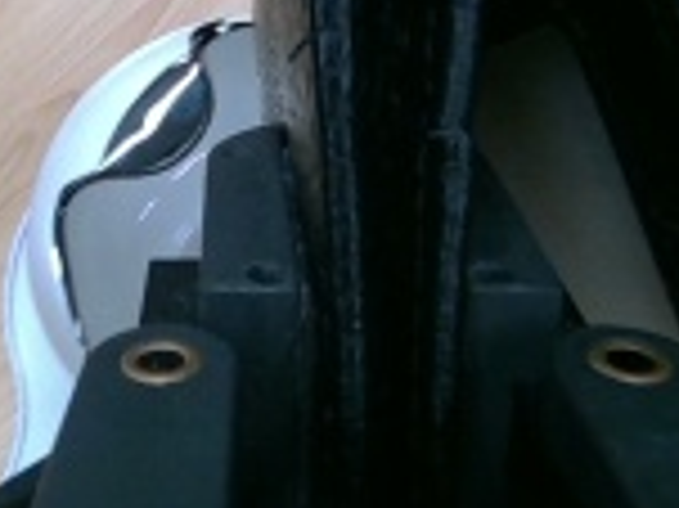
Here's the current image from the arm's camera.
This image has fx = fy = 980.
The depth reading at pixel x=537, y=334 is 8.2 centimetres.
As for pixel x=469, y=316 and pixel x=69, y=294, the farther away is pixel x=69, y=294.
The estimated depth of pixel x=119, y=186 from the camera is 26.2 centimetres.
